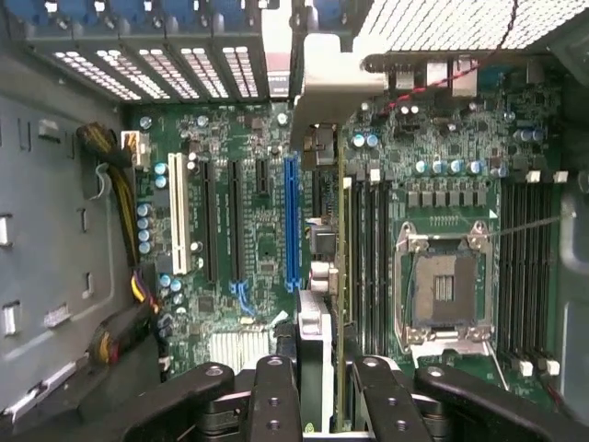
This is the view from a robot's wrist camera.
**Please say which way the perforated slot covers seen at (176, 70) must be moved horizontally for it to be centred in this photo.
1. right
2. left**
1.

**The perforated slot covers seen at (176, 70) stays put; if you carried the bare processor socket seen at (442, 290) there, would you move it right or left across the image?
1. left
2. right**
1.

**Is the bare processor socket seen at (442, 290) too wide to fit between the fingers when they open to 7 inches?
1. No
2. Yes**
1.

